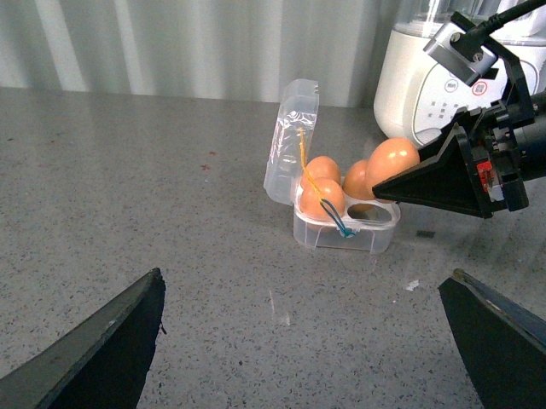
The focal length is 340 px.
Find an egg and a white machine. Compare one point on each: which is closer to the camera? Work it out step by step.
Egg: pixel (397, 155), depth ~ 28.1 cm
White machine: pixel (420, 97), depth ~ 45.6 cm
Comparison: 28.1 < 45.6
Closer to the camera: egg
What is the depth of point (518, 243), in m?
0.348
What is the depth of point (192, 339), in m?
0.232
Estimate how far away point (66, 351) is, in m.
0.067
